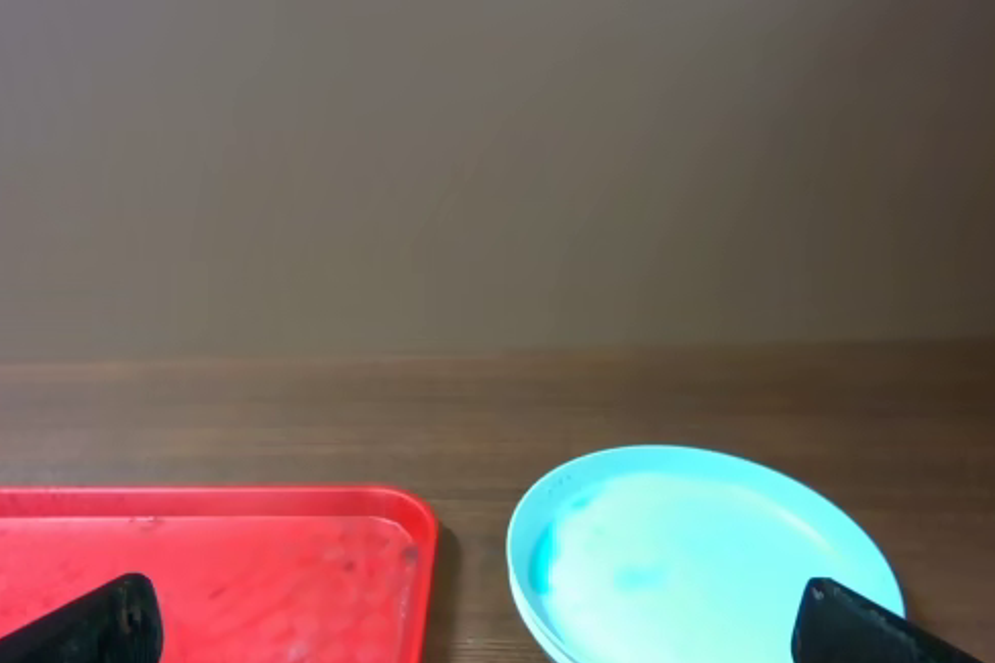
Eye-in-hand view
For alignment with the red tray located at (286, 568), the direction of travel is left.
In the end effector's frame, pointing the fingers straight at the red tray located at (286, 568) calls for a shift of 4.2 in to the left and 7.3 in down.
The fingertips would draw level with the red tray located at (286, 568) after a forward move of 8.5 in.
